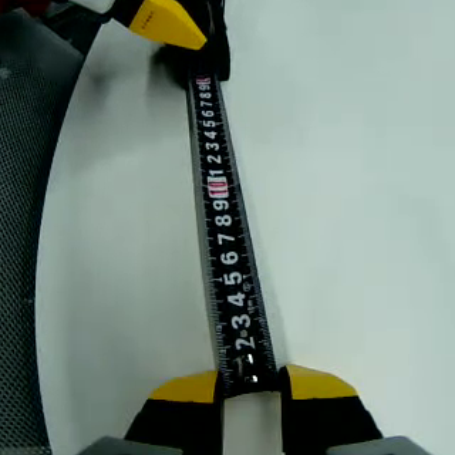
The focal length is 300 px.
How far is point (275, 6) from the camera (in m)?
0.268
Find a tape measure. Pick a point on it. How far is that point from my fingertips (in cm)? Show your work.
Where the fingertips would meet: pixel (264, 364), depth ≈ 12.5 cm
Tape measure: pixel (248, 370), depth ≈ 11.0 cm
Forward = object depth - fingertip depth = 11.0 - 12.5 = -1.5 cm
Right of the fingertips ≈ -0.7 cm
Down from the fingertips ≈ -0.5 cm
Straight-line distance = √(forward² + right² + down²) = √((-1.5)² + (-0.7)² + (-0.5)²) = 1.7 cm
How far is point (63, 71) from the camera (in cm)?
24.3
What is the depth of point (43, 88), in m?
0.219
